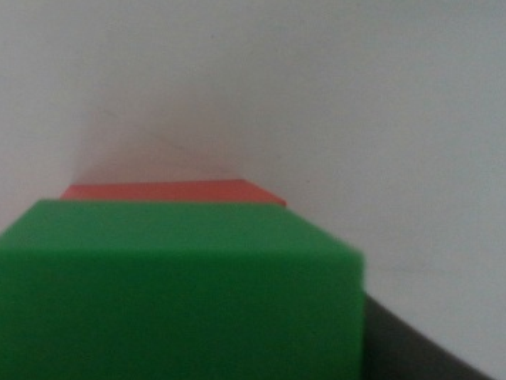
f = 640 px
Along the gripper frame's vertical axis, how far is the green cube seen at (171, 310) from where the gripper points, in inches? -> 0.9 inches up
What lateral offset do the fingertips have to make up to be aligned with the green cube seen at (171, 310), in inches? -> 0.1 inches to the left
